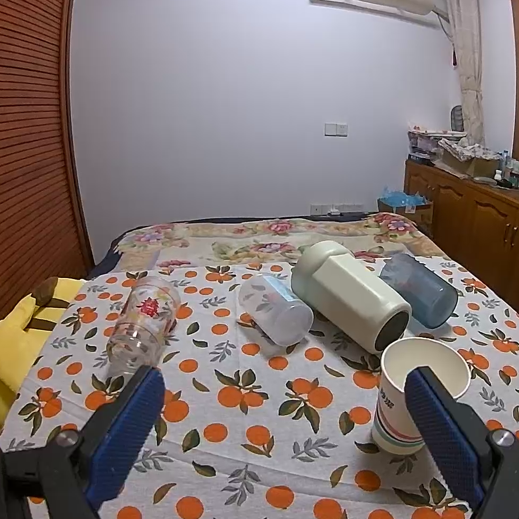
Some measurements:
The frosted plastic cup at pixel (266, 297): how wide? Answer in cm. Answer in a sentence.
To fit around the frosted plastic cup at pixel (266, 297), the fingers should spread 5.4cm.
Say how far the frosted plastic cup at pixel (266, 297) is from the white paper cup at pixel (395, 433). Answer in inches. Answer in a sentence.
From the frosted plastic cup at pixel (266, 297) to the white paper cup at pixel (395, 433) it is 8.0in.
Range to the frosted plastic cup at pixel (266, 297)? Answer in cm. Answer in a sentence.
Relative to the camera, the frosted plastic cup at pixel (266, 297) sits at a depth of 36.1cm.
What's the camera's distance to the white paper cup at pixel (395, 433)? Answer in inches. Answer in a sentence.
The white paper cup at pixel (395, 433) is at a depth of 8.6in.
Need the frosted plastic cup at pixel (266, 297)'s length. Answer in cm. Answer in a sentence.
The physical length of the frosted plastic cup at pixel (266, 297) comes to roughly 9.5cm.
